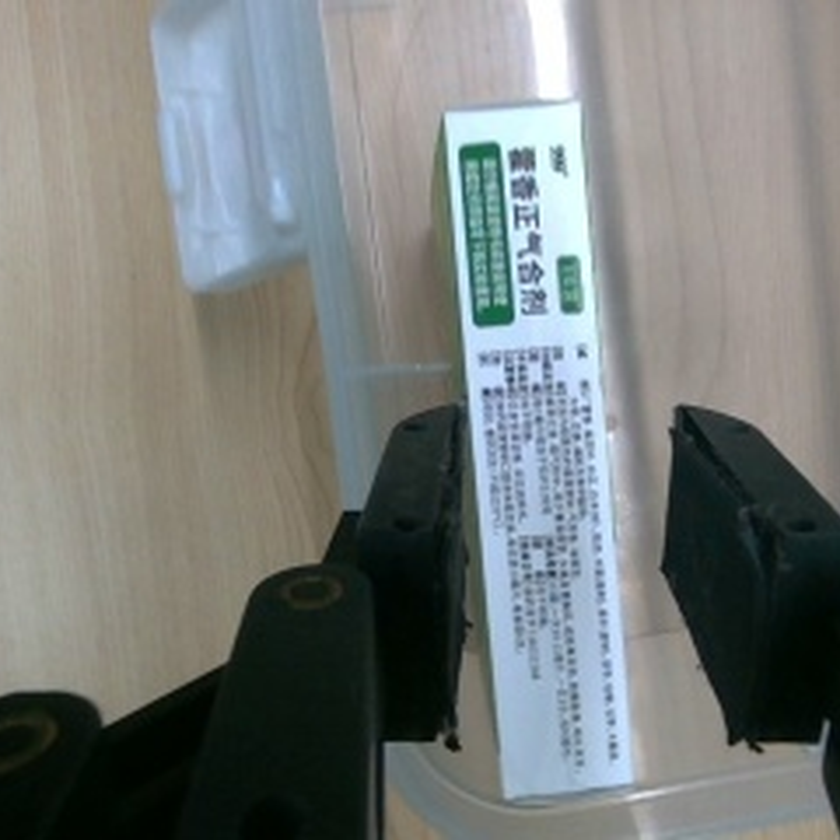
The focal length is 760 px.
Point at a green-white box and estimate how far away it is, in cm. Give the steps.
Pixel: (544, 488)
Edges: (511, 107), (566, 791)
Span in the image = √((566 - 511)² + (791 - 107)²) = 686 px
Physical span ≈ 13.8 cm
Distance = focal length × physical span / span in the image = 760 × 13.8 / 686 = 15.3 cm
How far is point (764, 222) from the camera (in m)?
0.254
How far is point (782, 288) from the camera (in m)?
0.255
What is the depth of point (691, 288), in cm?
25.2
